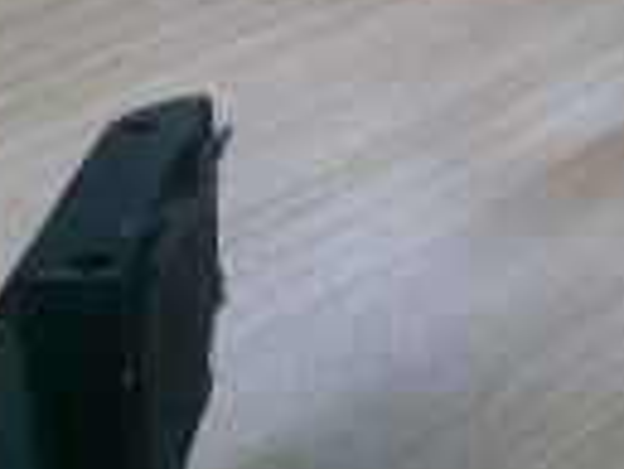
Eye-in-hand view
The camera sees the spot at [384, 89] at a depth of 155 millimetres.
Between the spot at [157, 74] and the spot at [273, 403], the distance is 54 millimetres.
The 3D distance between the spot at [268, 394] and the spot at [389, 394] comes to 15 millimetres.
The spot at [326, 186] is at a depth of 145 millimetres.
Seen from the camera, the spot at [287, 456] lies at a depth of 125 millimetres.
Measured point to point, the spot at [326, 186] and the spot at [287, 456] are 38 millimetres apart.
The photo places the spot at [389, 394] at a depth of 129 millimetres.
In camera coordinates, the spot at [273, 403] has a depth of 128 millimetres.
